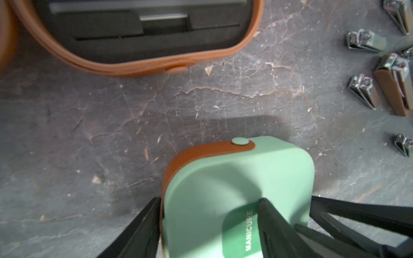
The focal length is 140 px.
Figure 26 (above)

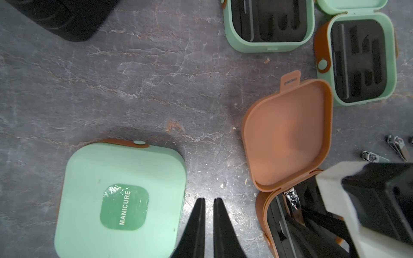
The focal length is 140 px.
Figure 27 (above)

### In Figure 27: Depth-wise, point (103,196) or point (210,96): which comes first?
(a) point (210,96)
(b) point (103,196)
b

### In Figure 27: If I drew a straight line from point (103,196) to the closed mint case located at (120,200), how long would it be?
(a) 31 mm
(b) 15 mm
b

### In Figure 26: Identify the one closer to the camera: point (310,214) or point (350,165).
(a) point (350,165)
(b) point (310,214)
b

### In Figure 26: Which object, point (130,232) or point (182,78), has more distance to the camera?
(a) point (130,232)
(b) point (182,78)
b

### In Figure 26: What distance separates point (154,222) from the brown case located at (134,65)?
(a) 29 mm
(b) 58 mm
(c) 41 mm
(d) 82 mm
d

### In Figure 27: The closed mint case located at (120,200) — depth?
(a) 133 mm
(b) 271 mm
a

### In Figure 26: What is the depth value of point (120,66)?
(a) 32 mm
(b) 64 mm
b

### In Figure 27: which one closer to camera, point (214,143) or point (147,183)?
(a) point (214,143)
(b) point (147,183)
b

